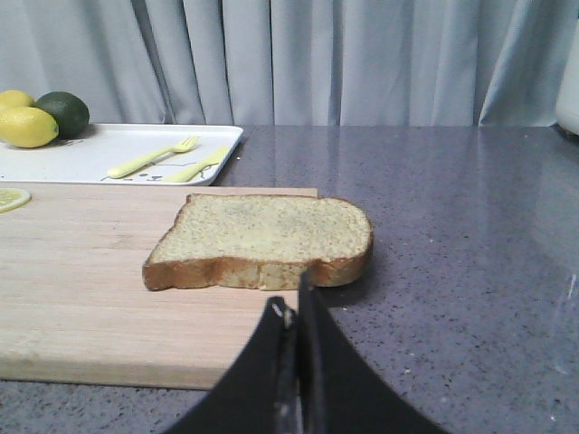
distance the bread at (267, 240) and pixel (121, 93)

~0.594 meters

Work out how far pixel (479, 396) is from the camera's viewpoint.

~0.214 meters

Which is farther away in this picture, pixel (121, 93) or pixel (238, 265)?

Pixel (121, 93)

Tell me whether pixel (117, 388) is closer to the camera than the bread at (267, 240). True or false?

True

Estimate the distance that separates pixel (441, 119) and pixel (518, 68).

~0.129 meters

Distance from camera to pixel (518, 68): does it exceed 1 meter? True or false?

False

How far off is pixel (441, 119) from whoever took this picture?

~0.724 meters

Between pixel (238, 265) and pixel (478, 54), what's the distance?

~0.593 meters

